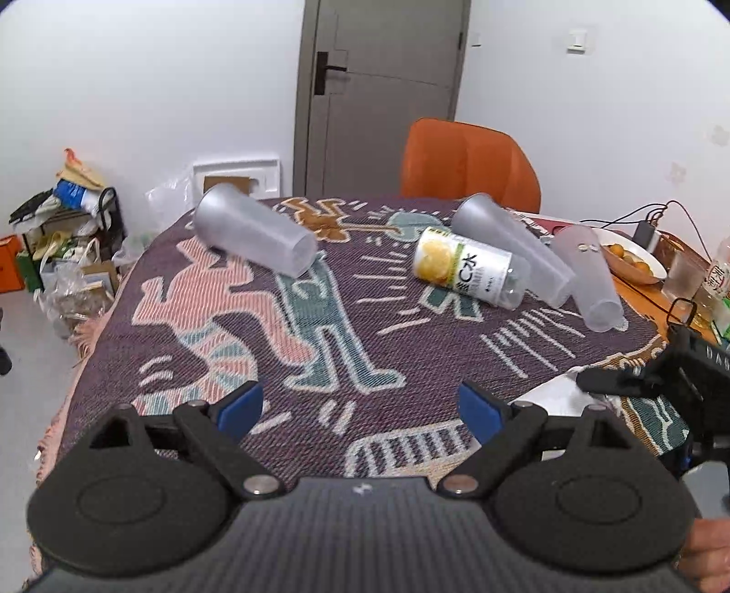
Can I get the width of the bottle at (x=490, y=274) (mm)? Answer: I'd estimate 59 millimeters.
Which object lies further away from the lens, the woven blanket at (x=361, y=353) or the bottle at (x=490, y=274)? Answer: The bottle is farther.
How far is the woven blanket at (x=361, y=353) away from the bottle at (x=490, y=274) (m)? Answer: approx 0.161 meters
